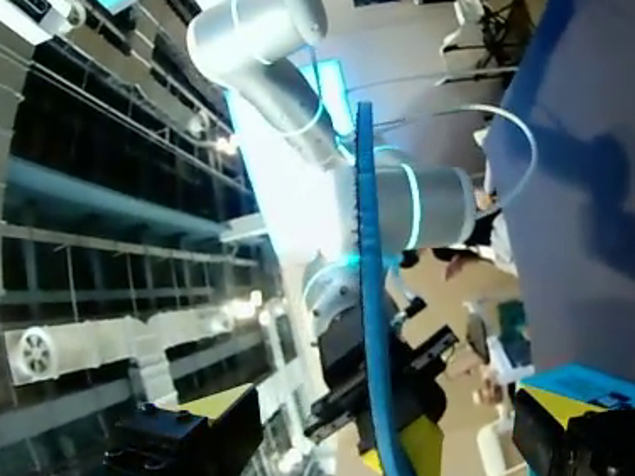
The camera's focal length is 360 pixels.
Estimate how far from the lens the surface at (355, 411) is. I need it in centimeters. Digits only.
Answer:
23.9
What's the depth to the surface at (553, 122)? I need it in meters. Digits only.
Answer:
0.531
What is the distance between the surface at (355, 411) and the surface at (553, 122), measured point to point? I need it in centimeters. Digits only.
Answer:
60.6
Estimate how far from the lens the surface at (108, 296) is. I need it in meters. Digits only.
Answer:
4.197
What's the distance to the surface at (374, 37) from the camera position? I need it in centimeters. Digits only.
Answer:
225.6
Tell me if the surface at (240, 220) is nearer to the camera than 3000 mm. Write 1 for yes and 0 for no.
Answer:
0
